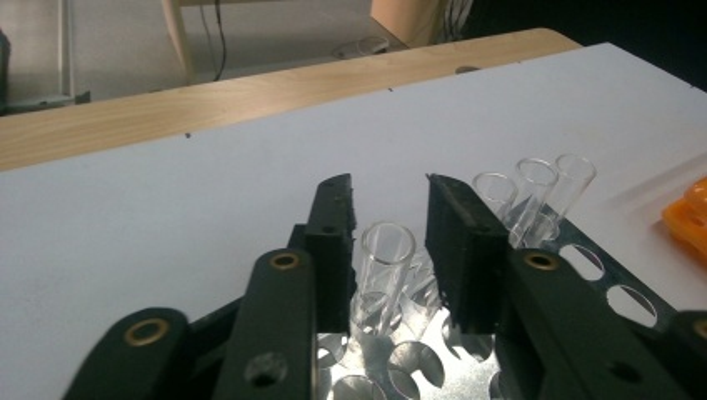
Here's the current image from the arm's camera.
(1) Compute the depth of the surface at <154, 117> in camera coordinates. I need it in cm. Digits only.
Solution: 33.3
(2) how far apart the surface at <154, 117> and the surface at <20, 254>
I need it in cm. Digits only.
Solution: 16.7
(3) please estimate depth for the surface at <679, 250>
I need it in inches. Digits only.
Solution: 10.6
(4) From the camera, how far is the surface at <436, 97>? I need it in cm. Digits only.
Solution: 37.7
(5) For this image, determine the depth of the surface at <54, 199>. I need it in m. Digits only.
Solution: 0.234
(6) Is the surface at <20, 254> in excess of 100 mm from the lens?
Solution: Yes
